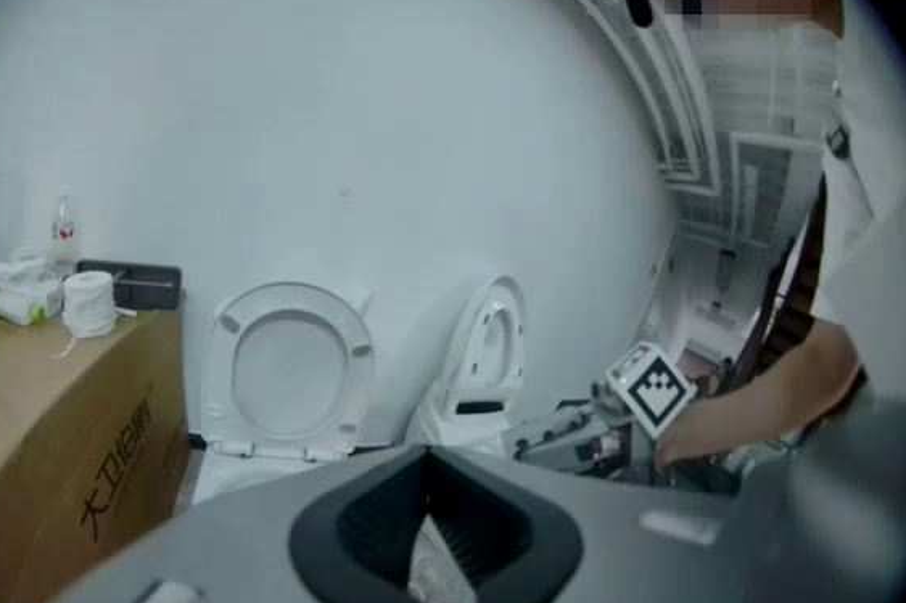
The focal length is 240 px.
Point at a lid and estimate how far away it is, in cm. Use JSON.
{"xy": [481, 373], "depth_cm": 83.9}
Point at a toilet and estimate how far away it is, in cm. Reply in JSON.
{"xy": [288, 351], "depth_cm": 46.7}
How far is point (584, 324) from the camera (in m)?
1.493
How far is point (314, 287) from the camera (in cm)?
45.1
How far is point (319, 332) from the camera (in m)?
0.483
